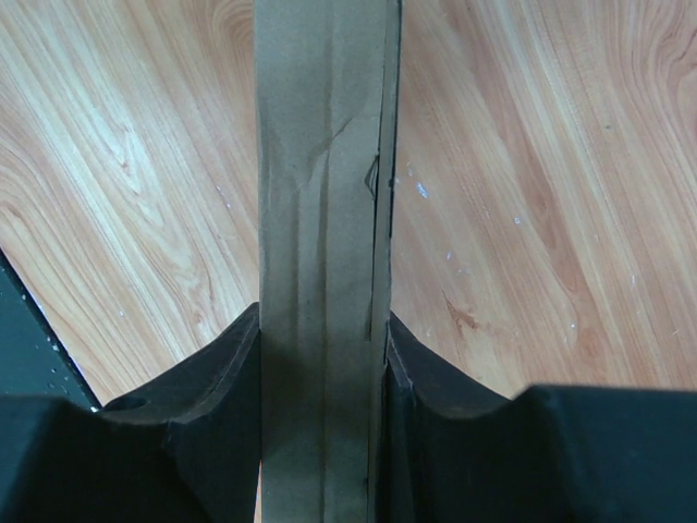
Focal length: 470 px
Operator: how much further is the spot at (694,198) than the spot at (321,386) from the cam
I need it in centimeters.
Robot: 14.0cm behind.
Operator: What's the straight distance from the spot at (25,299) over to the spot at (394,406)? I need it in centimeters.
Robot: About 23.5cm apart.
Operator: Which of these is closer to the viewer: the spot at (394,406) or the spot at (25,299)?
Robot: The spot at (394,406) is nearer the lens.
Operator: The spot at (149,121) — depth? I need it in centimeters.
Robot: 22.6cm, roughly.
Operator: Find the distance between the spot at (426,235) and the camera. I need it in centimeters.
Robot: Around 25.0cm.
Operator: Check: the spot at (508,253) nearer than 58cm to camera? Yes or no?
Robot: yes
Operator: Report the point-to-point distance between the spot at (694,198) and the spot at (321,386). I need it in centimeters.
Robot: Roughly 24.5cm.
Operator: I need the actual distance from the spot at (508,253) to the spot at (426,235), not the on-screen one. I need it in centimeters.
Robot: Around 4.6cm.
